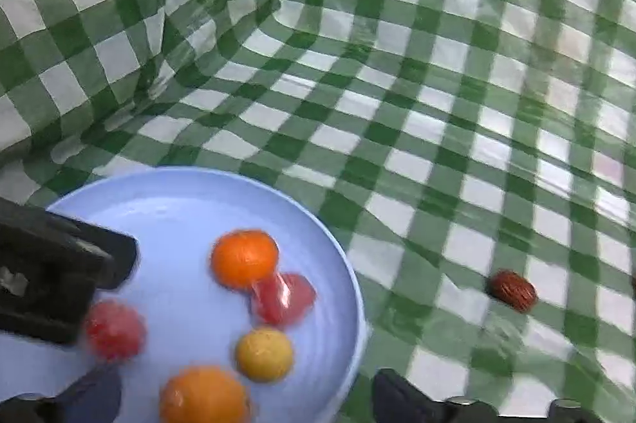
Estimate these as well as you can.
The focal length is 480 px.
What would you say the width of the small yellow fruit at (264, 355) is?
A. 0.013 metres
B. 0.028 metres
B
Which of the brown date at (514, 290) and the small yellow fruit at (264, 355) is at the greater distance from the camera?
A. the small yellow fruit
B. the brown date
B
